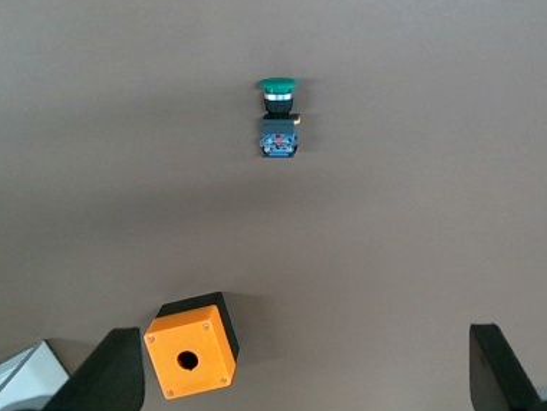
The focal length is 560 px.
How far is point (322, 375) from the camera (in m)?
0.657
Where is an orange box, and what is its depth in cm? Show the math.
Location: (191, 342)
Endpoints: (181, 300), (202, 391)
Apparent size = √((202 - 181)² + (391 - 300)²) = 93 px
Actual size ≈ 9.9 cm
Depth = focal length × actual size / apparent size = 560 × 9.9 / 93 = 59.6 cm
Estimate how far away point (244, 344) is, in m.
0.647
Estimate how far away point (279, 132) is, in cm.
56.5
